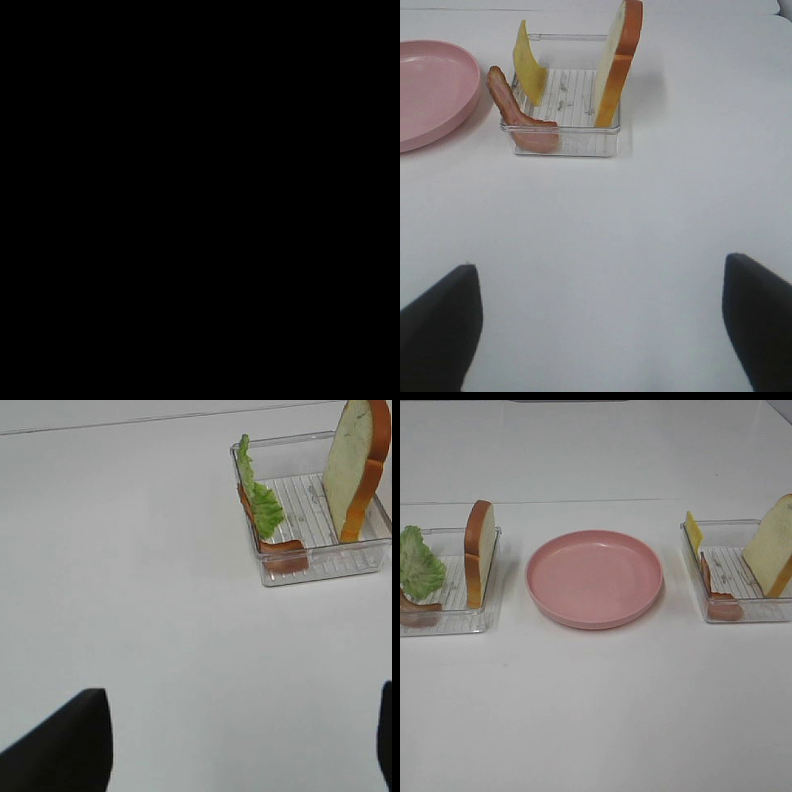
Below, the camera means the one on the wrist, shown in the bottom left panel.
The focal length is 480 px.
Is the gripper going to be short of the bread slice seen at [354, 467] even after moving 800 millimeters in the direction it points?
No.

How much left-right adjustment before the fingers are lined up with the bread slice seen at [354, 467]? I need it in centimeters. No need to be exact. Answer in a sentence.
Seen from the wrist camera, the bread slice seen at [354, 467] is offset from the fingertips by 11 centimeters right.

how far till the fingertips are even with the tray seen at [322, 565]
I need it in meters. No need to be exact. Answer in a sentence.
The along-axis distance from the fingertips to the tray seen at [322, 565] works out to 0.34 meters.

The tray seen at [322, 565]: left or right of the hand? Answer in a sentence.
To reach the tray seen at [322, 565], the hand has to go right.

